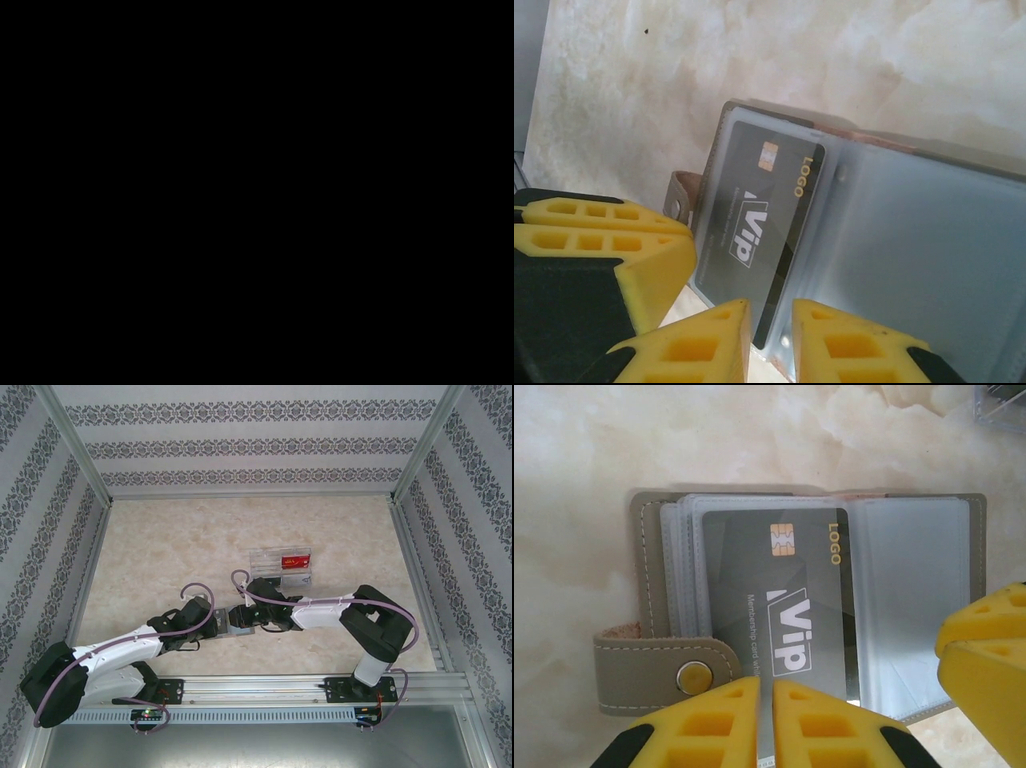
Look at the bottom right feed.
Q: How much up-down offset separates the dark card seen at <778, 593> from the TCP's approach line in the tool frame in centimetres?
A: up by 1.9 centimetres
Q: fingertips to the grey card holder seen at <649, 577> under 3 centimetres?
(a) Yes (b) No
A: b
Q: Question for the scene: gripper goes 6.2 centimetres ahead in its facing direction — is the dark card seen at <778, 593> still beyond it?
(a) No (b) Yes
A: a
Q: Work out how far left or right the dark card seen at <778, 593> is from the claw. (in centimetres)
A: right by 0.4 centimetres
